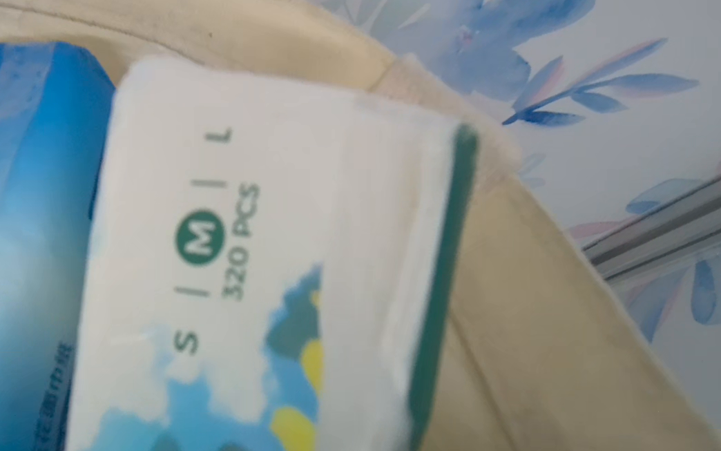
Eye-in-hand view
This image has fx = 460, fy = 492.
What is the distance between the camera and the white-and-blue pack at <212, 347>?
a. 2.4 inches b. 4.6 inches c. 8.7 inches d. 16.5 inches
a.
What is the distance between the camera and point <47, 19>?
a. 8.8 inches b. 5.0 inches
b.
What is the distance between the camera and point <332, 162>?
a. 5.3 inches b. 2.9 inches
b.
